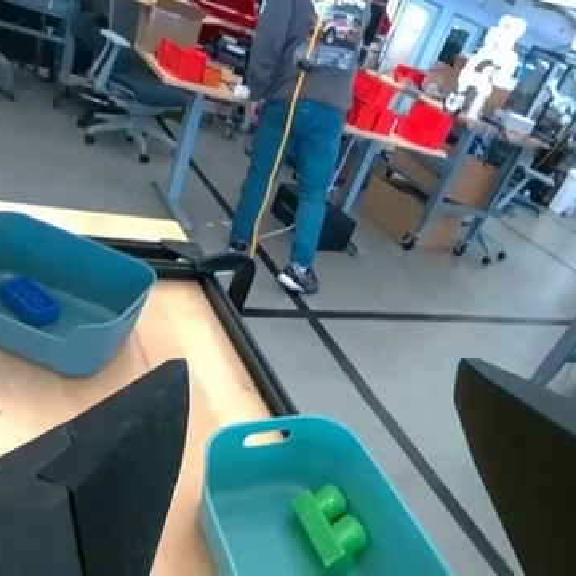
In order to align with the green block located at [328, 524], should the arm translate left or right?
right

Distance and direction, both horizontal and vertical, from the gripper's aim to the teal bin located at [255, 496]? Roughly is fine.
left 3 cm, down 27 cm

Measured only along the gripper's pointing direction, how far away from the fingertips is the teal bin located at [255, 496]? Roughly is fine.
26 cm

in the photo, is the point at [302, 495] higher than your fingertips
no

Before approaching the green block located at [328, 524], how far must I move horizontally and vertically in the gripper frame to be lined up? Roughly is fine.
right 3 cm, down 27 cm

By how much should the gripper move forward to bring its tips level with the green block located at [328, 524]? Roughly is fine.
23 cm

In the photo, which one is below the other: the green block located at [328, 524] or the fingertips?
the green block located at [328, 524]

